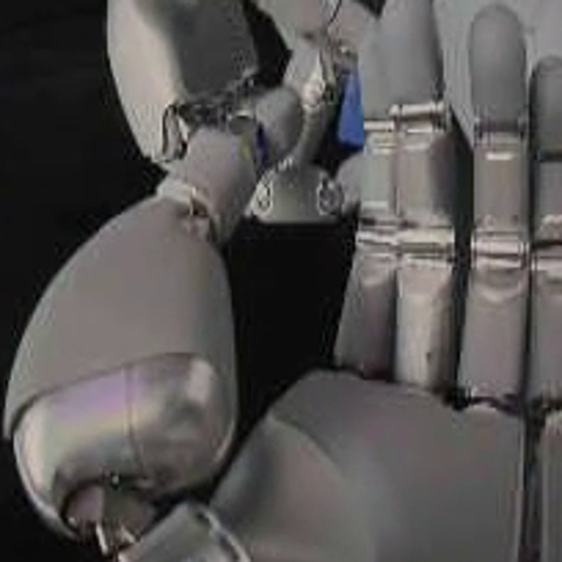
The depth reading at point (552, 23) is 15.7 centimeters.
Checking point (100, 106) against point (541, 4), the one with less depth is point (541, 4).
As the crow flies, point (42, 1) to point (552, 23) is 186.1 centimeters.
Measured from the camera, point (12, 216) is 91.7 centimeters away.
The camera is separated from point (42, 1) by 128.2 centimeters.
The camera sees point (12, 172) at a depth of 98.8 centimeters.
